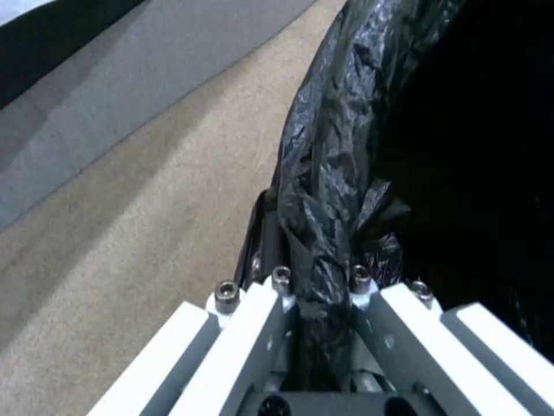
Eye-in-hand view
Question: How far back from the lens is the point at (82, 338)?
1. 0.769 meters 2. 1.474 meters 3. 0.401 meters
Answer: 3.

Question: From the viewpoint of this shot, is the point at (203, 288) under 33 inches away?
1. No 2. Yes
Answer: 2.

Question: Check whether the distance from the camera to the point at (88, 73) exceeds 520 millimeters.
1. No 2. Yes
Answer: 1.

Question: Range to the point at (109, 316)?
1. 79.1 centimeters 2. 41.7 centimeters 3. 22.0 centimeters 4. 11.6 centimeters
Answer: 2.

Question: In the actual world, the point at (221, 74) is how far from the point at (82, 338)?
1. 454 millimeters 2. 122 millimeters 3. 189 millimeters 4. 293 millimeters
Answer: 1.

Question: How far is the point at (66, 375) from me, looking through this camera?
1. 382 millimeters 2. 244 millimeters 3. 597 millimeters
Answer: 1.

